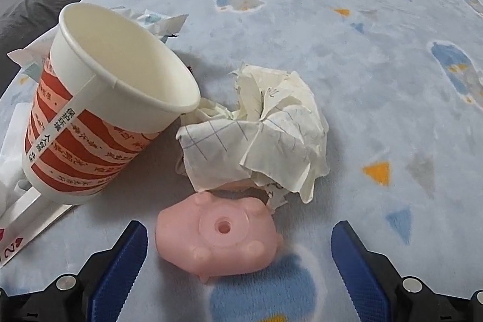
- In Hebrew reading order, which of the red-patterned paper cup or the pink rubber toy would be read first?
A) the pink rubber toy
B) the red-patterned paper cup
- A)
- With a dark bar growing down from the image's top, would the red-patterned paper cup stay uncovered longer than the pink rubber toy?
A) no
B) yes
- A)
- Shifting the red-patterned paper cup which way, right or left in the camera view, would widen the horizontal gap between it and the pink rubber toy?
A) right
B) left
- B)
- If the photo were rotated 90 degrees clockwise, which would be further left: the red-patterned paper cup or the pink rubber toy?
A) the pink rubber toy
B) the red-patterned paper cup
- A)
